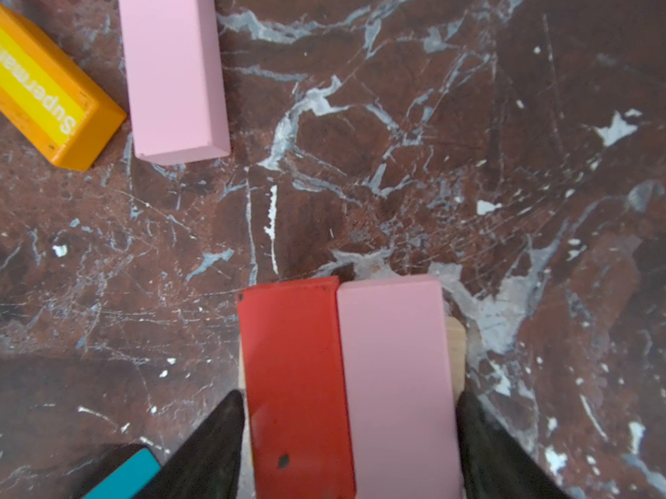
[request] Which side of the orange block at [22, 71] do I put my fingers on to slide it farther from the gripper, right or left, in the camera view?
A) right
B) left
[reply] A
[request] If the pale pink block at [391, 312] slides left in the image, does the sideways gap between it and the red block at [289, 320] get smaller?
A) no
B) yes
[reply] B
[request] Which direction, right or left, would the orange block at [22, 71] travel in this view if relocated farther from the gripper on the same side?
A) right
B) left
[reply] B
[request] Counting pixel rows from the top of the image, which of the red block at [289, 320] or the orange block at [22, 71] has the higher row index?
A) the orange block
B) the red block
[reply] B
